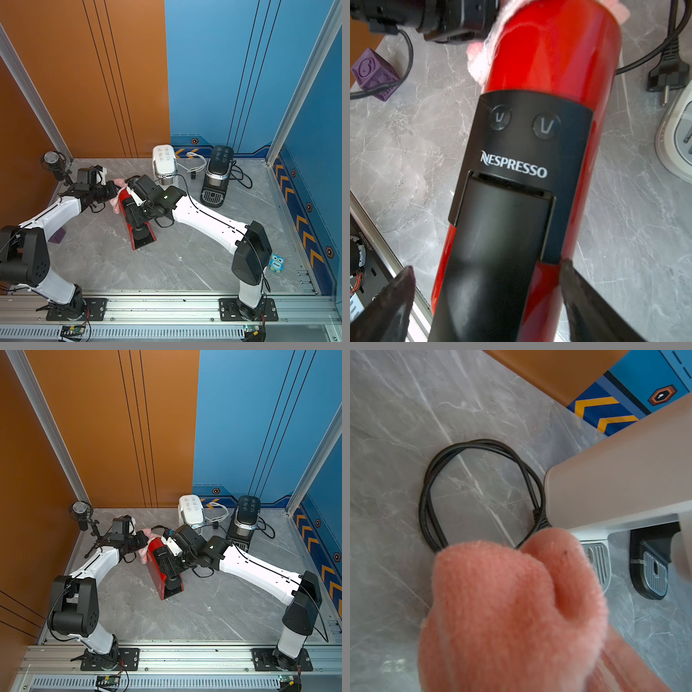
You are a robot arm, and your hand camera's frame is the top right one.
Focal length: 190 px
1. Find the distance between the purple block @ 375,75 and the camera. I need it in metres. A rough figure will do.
Its depth is about 0.31 metres.
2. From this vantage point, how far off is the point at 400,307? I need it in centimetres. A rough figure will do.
About 7 centimetres from the camera.
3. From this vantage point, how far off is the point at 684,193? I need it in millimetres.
Around 269 millimetres.
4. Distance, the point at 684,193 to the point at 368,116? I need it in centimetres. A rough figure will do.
~54 centimetres
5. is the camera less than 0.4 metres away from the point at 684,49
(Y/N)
Y.
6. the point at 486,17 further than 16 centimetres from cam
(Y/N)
N.
